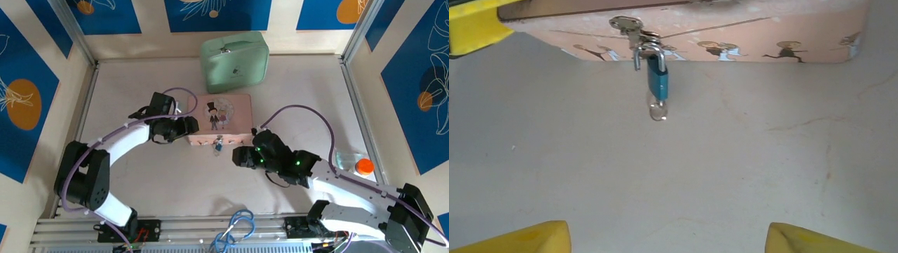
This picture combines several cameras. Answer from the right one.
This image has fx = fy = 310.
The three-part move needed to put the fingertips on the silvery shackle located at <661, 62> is 0 inches left, 1 inch up and 5 inches forward.
